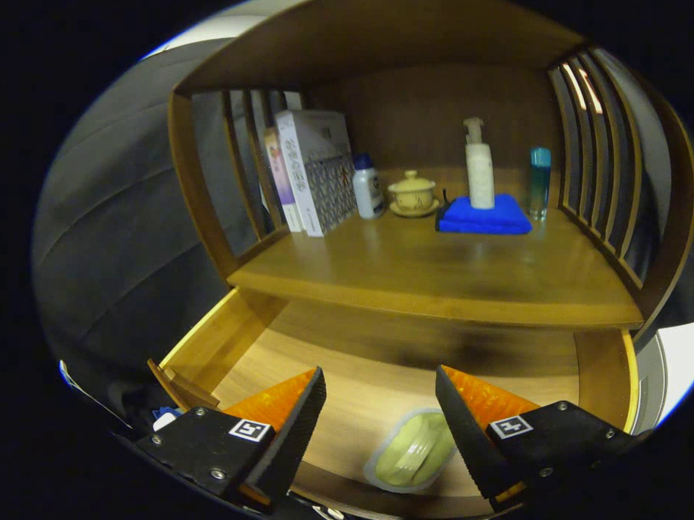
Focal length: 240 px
[request] I'd like the distance from the camera to the teal bottle at (540, 180). I need it in metres. Roughly is fine. Format: JSON
[reply] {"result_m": 0.26}
[request] The blue folded cloth at (484, 215) or the countertop stand white boxes at (314, 169), which one's closer? Format: JSON
[reply] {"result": "blue folded cloth"}
[request] From this vantage point, how far off is the white pump bottle at (479, 167)? I need it in metres. Roughly is fine. Format: JSON
[reply] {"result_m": 0.32}
[request] From the camera, how far is the wooden drawer at (224, 341)? I need it in metres. Roughly is fine. Format: JSON
[reply] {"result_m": 0.31}
